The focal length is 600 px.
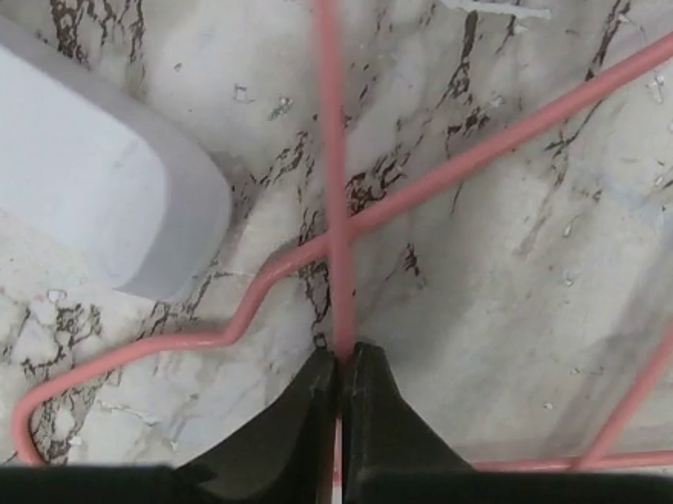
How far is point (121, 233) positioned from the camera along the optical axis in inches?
4.58

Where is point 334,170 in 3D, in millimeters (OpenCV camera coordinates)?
(0, -18, 134)

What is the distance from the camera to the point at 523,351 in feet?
0.478

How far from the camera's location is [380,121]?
0.131 meters

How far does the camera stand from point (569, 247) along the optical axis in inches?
5.35

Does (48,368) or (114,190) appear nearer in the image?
(114,190)

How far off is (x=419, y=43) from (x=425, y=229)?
0.040m

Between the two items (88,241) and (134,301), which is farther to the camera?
(134,301)

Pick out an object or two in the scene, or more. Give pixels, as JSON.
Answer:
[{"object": "pink hanger wire", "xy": [328, 140]}]

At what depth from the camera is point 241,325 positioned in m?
0.150

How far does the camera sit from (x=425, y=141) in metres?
0.131

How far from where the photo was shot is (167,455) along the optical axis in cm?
16.6

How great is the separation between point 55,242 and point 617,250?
132mm

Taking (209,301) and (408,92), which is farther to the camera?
(209,301)

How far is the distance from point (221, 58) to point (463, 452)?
4.50 inches

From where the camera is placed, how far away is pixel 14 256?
149 mm

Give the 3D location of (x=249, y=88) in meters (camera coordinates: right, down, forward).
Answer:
(-0.018, -0.035, 0.131)
